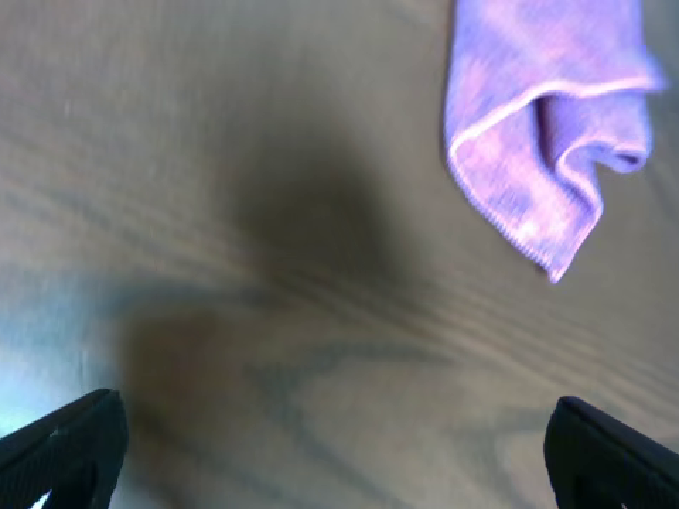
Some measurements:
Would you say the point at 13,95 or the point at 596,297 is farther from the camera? Looks like the point at 596,297.
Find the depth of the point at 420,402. Around 21.9 cm.
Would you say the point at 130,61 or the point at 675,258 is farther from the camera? That would be the point at 675,258.
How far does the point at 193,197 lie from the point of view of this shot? Looks like 19.6 cm.
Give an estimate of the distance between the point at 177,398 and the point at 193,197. Somewhere around 8.2 cm.
